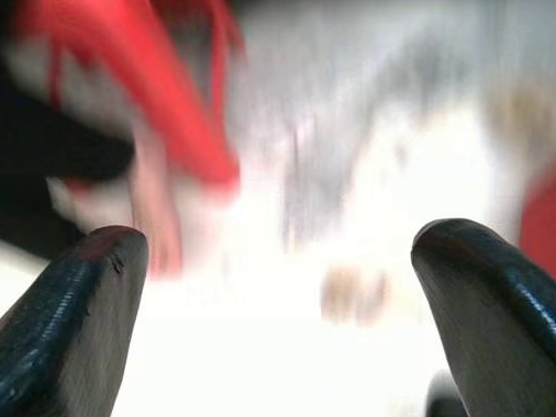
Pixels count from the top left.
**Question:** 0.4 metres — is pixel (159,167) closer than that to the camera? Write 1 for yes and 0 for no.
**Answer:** 0

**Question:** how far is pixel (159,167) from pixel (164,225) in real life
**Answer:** I'd say 8.4 centimetres.

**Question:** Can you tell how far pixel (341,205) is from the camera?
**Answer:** Close to 72.6 centimetres.

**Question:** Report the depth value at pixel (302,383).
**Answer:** 65.3 centimetres, roughly.

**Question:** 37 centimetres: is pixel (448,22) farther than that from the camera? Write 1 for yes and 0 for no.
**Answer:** 1

